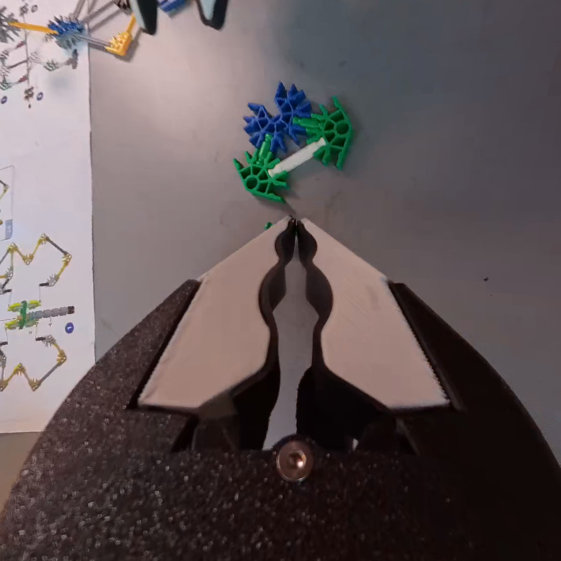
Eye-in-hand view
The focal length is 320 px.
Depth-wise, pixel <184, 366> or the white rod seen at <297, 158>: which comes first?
Pixel <184, 366>, I think.
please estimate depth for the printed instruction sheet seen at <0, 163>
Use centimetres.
Maybe 24.5 centimetres.
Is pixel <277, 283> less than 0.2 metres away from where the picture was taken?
yes
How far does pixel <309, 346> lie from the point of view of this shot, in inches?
Roughly 6.3 inches.
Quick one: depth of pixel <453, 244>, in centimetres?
Looks like 13.8 centimetres.
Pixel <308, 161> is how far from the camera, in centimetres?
The camera is 16.4 centimetres from pixel <308, 161>.
